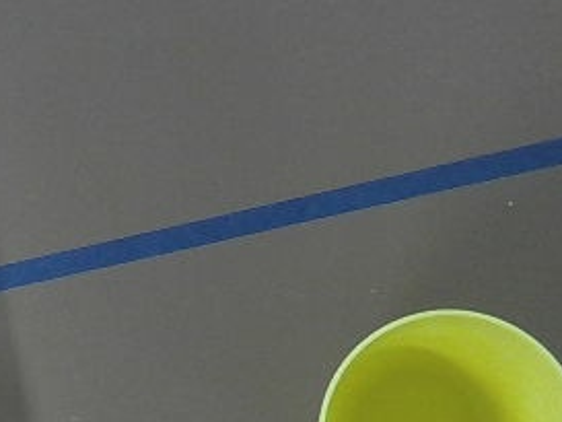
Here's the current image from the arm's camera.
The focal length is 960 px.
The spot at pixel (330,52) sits 39.3 centimetres from the camera.
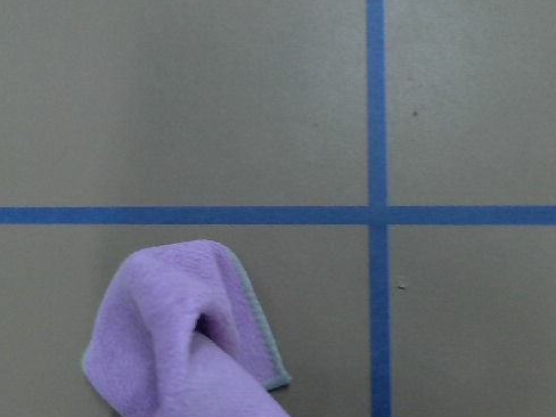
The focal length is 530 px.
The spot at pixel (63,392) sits 27.8 centimetres from the camera.
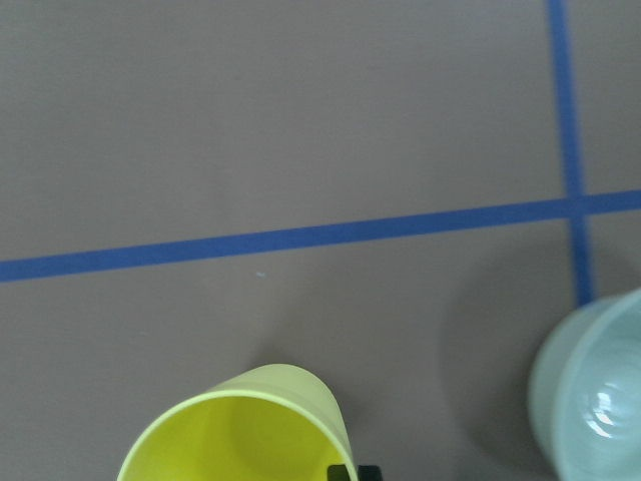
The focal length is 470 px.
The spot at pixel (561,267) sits 23.0 centimetres from the camera.
